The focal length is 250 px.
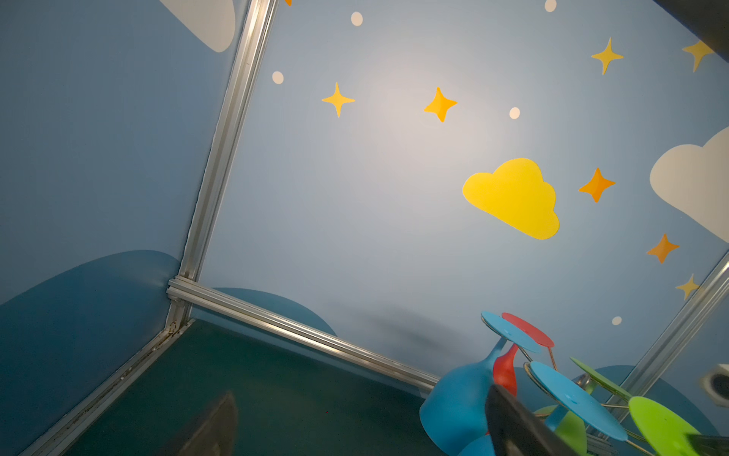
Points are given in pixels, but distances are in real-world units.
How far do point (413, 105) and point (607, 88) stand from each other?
15.24 inches

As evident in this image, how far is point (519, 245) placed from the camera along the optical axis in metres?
0.596

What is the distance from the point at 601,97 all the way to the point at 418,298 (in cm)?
53.5

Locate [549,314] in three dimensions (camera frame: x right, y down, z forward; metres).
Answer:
(0.484, 0.158, 0.650)

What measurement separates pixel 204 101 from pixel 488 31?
0.524 m

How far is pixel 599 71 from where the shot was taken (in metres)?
0.501

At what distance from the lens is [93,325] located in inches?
14.65

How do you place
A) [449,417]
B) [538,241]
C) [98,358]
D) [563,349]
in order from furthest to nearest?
[563,349], [538,241], [98,358], [449,417]

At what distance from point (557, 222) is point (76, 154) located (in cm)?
81.7

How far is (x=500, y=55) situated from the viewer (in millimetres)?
487

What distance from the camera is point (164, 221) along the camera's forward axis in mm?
449

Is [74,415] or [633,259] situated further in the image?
[633,259]

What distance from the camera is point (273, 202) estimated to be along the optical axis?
54.1 centimetres

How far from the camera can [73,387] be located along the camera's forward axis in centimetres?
37.1

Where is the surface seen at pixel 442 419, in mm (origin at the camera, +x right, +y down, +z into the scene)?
(107, 205, 327)

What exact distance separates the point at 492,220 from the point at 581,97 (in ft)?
0.897

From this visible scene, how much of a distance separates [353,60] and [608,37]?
1.589ft

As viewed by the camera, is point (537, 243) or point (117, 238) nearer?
point (117, 238)

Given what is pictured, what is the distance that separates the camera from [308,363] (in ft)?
1.938

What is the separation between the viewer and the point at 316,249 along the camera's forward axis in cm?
57.5

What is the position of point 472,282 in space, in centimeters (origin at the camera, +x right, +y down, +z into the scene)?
(27.1, 7.9, 61.7)

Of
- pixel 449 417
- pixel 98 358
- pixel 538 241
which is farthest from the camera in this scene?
pixel 538 241

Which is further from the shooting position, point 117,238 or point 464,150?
point 464,150
